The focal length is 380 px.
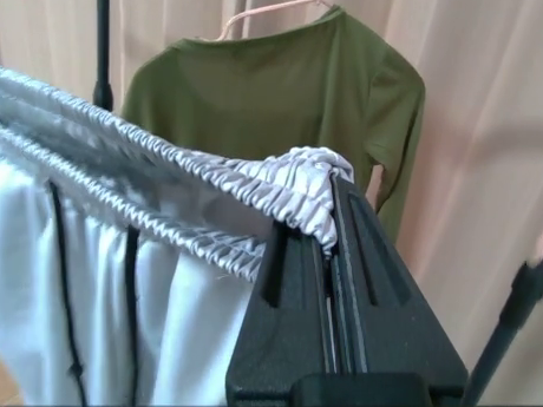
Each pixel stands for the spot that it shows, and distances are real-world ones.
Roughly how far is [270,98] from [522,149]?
360mm

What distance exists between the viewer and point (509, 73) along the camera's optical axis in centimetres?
48.8

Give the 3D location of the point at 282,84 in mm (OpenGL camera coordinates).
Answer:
(16, 155, -497)

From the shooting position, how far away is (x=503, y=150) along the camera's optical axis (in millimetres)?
530

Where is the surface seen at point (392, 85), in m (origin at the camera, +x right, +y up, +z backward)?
(0.161, 0.156, -0.496)

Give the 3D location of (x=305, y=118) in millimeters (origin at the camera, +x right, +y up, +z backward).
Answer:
(47, 115, -519)

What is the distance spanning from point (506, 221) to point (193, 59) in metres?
0.509

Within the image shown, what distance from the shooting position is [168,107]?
47.6cm

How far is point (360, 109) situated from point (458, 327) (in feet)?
1.478

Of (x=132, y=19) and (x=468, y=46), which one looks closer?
(x=468, y=46)

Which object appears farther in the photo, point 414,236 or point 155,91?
point 414,236

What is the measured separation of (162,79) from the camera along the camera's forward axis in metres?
0.462

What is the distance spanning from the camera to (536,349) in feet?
2.051

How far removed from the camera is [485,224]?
0.584m

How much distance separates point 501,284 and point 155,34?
0.743 meters

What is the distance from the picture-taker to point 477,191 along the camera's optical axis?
1.869 ft

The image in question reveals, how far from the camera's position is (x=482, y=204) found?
574 mm

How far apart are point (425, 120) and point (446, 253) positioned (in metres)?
0.230

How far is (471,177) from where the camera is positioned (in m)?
0.565

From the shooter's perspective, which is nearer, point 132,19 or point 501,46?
point 501,46

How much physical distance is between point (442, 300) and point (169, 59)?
0.591 metres
